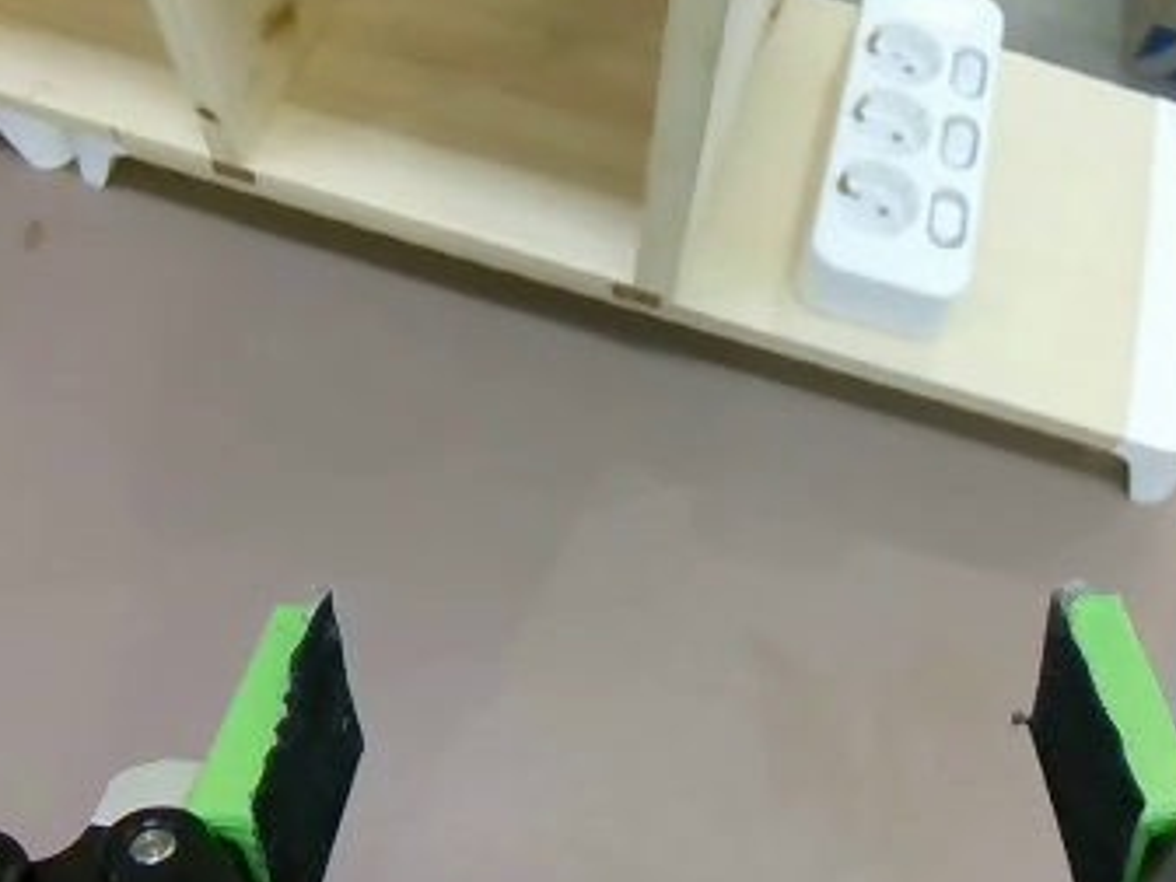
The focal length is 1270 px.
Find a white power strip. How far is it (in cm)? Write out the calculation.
Location: (890, 257)
Edge pixels: (834, 127), (985, 157)
Size in pixels = √((985 - 834)² + (157 - 127)²) = 154 px
Physical size ≈ 6.9 cm
Depth = focal length · physical size / size in pixels = 1270 · 6.9 / 154 = 56.9 cm
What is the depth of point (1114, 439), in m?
0.54
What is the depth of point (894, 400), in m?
0.59
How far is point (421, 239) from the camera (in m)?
0.55
